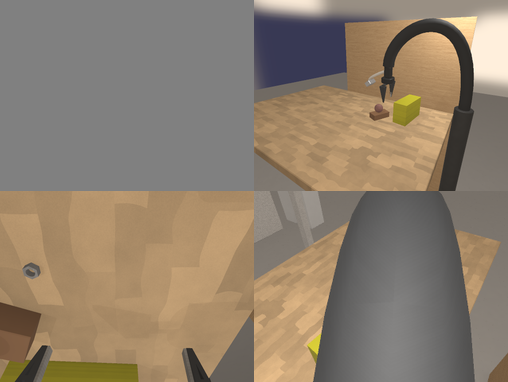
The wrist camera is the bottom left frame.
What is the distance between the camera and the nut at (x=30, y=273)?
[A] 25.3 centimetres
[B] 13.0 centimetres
[B] 13.0 centimetres
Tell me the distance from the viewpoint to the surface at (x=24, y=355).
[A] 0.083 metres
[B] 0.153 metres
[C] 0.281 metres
[B] 0.153 metres
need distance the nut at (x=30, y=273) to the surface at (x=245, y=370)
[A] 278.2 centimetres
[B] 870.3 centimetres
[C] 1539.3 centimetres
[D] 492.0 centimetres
[A] 278.2 centimetres
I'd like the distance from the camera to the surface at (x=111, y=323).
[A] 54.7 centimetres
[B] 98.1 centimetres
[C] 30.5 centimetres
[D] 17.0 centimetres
[D] 17.0 centimetres
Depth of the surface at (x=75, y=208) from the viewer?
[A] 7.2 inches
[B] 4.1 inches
[B] 4.1 inches
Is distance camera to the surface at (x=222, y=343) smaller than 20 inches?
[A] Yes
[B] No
[A] Yes
